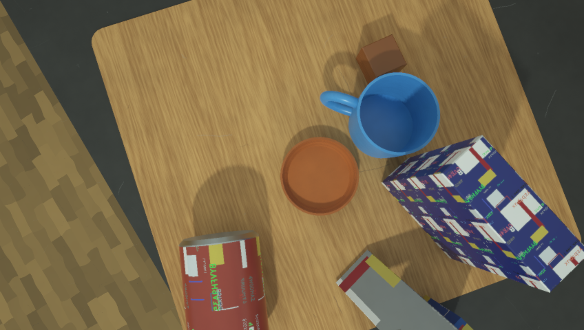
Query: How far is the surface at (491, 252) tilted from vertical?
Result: 0 deg
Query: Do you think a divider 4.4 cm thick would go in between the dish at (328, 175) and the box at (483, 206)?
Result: no
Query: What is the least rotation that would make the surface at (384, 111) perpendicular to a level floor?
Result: 90 deg
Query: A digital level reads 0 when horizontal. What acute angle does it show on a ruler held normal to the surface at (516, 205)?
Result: 90 deg
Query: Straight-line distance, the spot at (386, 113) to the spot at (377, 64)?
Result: 5.5 cm
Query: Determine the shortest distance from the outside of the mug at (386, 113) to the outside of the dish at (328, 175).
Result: 1.1 cm
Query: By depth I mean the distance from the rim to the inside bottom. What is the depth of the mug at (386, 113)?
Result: 6.0 cm
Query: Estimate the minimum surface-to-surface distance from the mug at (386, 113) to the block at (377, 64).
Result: 0.6 cm
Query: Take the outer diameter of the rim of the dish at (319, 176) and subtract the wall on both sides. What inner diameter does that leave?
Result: 7.6 cm
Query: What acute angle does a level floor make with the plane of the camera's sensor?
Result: 5 deg
